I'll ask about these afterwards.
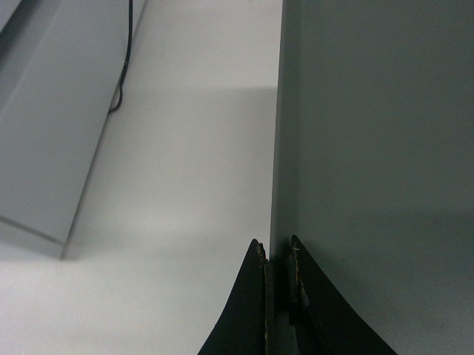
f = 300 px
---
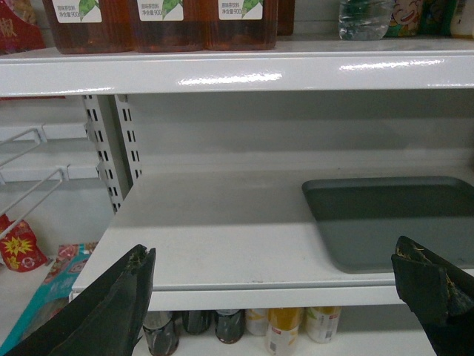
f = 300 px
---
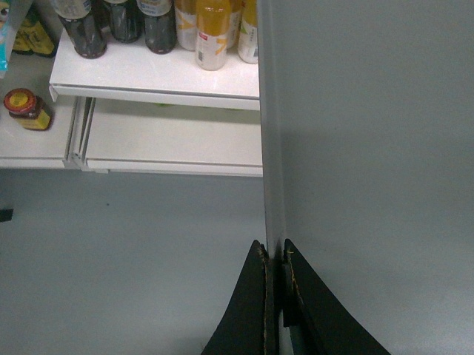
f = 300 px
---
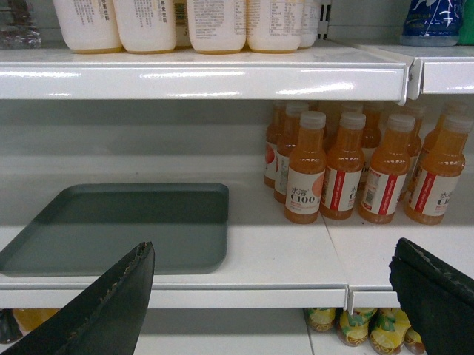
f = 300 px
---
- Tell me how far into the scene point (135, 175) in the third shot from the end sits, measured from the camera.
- Its depth is about 69.0cm.
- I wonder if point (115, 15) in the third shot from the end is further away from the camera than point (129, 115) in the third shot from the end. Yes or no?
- no
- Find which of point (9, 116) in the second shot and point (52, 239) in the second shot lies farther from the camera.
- Point (52, 239) in the second shot, I'd say.
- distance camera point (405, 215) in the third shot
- 11.2cm, roughly.
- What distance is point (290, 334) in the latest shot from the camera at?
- The depth is 64.0cm.
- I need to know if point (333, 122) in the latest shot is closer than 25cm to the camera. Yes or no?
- no
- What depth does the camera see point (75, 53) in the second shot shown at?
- Estimated at 27.1cm.
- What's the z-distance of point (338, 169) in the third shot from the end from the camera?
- I'd estimate 69.1cm.
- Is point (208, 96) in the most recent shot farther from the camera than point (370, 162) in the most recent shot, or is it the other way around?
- Point (370, 162) in the most recent shot is the farther one.
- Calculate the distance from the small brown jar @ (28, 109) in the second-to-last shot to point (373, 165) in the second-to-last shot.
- I'd say 86.6cm.
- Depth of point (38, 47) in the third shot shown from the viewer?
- Maybe 80.4cm.
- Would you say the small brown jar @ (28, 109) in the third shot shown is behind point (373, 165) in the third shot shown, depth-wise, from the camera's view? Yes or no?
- yes
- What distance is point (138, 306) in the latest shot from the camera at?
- 9.0cm, roughly.
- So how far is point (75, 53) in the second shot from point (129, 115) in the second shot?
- Estimated: 37.1cm.
